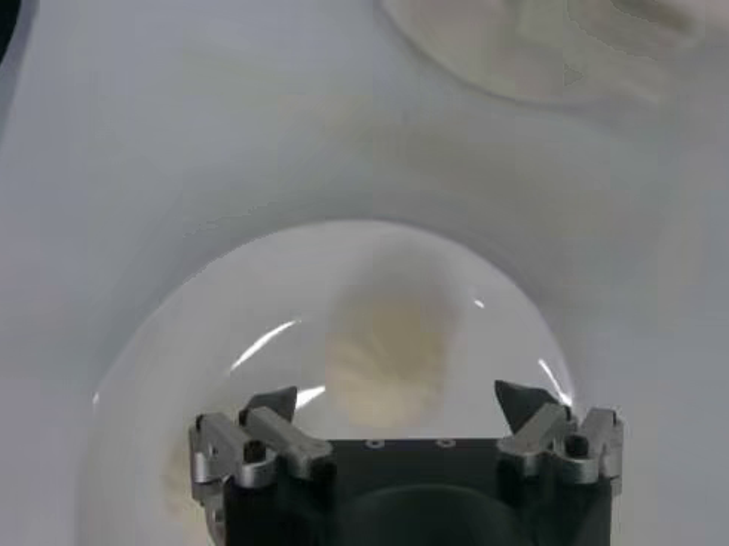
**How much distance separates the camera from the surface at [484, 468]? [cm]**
15.0 cm

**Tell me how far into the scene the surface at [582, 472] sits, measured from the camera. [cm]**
14.4 cm

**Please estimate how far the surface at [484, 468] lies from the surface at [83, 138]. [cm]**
27.2 cm

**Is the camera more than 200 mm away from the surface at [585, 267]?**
yes

